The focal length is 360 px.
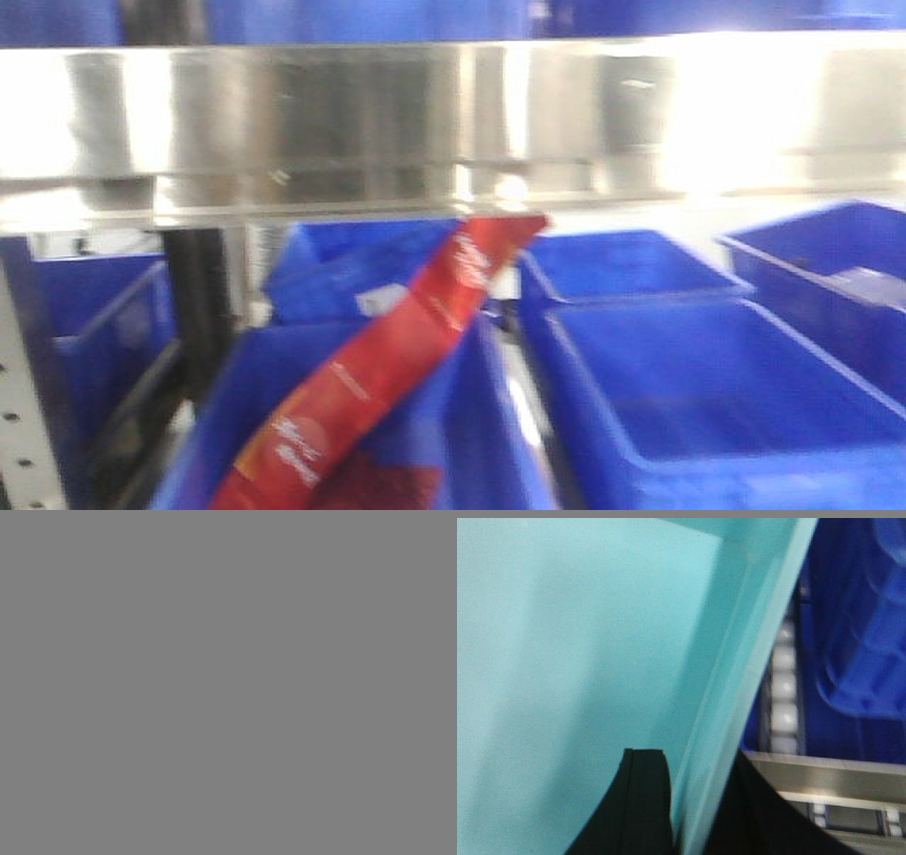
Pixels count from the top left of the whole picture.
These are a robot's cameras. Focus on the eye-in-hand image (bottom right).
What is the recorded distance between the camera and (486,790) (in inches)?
6.98

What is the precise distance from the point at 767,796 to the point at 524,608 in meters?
0.152

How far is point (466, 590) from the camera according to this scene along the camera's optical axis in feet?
0.598

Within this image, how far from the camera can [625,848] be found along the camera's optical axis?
0.072m

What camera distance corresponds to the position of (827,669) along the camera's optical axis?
33.2 cm

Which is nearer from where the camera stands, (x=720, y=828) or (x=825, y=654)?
(x=720, y=828)

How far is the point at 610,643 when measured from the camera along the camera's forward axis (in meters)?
0.180

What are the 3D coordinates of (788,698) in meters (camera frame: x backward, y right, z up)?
(-0.391, 0.114, -0.012)

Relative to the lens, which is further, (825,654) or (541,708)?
(825,654)

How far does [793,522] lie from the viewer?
93mm

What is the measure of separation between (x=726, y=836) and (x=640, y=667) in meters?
0.112

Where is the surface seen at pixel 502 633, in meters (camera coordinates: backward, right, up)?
(-0.181, -0.089, 0.026)

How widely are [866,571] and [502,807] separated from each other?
26.4 cm

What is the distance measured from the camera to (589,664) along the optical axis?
0.180 meters

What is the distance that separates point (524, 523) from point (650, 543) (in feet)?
0.207

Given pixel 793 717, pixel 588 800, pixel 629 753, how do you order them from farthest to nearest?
pixel 793 717 → pixel 588 800 → pixel 629 753

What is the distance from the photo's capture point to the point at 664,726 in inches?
7.02
